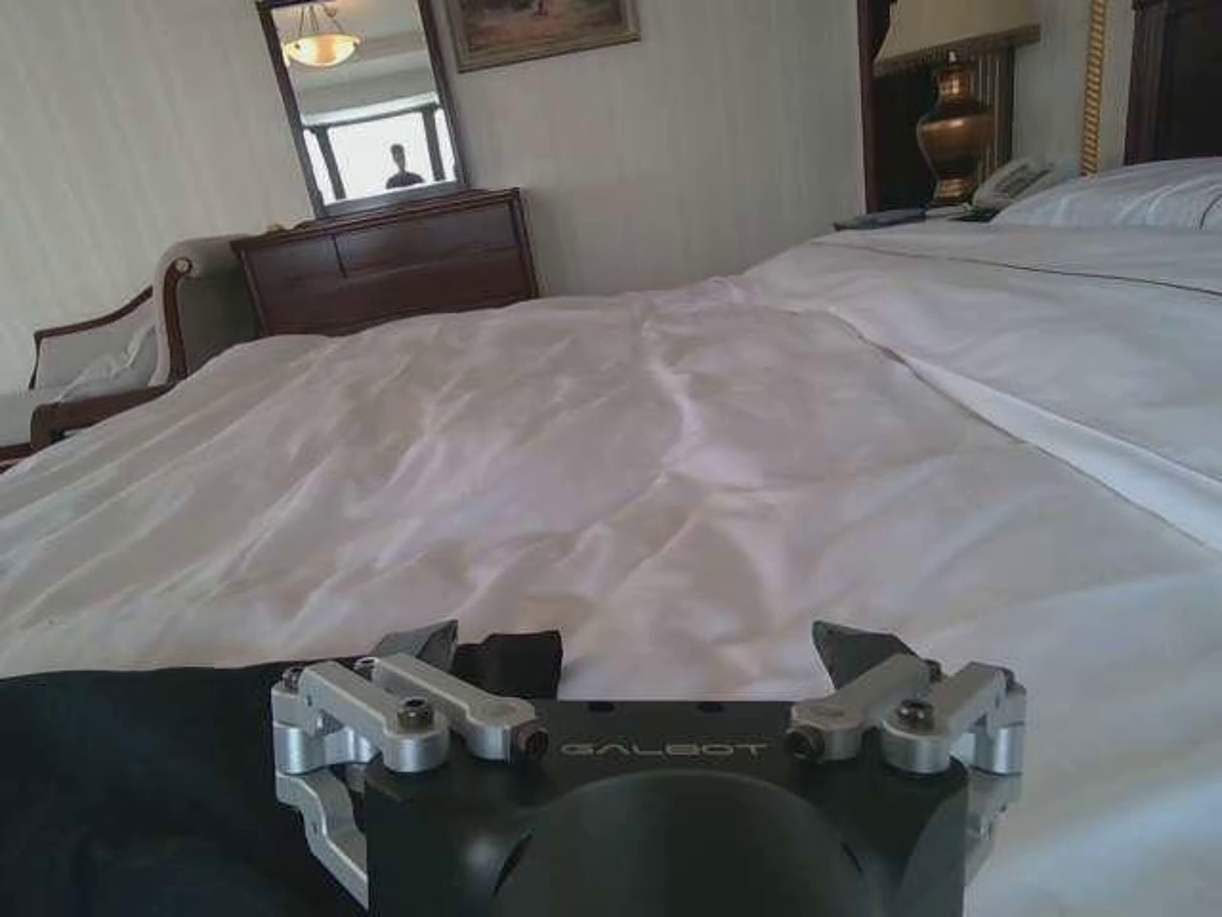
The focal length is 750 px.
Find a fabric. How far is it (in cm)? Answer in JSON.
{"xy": [1173, 195], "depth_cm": 124.5}
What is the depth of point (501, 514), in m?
0.584
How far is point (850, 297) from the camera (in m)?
0.931
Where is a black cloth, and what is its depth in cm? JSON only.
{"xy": [138, 793], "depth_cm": 31.5}
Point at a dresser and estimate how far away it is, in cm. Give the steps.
Location: (346, 276)
Endpoints: (252, 295), (528, 240)
Size in pixels = sqrt((528 - 252)^2 + (295 - 240)^2) = 281 px
Physical size ≈ 113.0 cm
Depth = focal length * physical size / size in pixels = 750 * 113.0 / 281 = 301.6 cm
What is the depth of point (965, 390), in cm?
62.7
